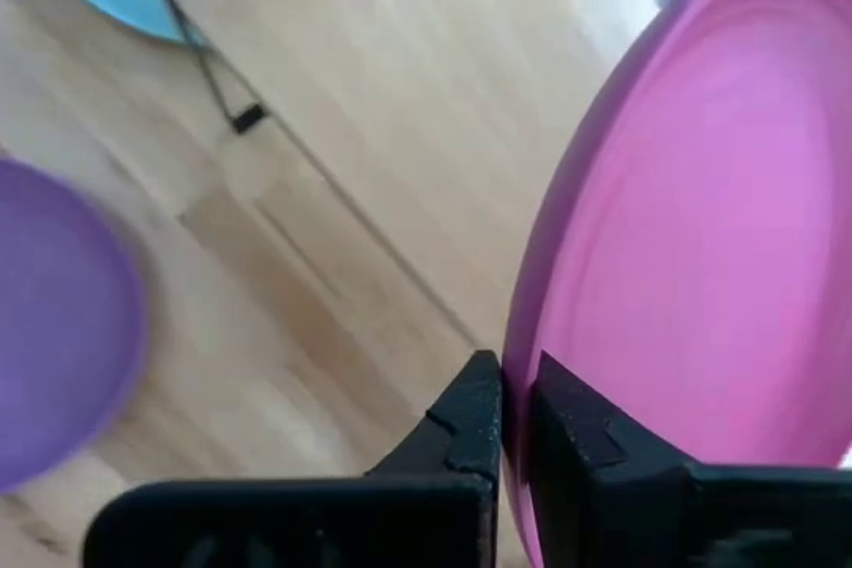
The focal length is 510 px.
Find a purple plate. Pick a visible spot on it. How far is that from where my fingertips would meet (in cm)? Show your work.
Where the fingertips would meet: at (510, 372), depth ≈ 10.9 cm
Purple plate: at (46, 306), depth ≈ 31.0 cm
Ahead = object depth - fingertip depth = 31.0 - 10.9 = 20.1 cm
Right of the fingertips ≈ -26.4 cm
Down from the fingertips ≈ -0.6 cm
Total distance = √(ahead² + right² + down²) = √(20.1² + (-26.4)² + (-0.6)²) = 33.2 cm
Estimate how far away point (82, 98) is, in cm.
32.3
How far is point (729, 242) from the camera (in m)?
0.143
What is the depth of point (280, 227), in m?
0.356
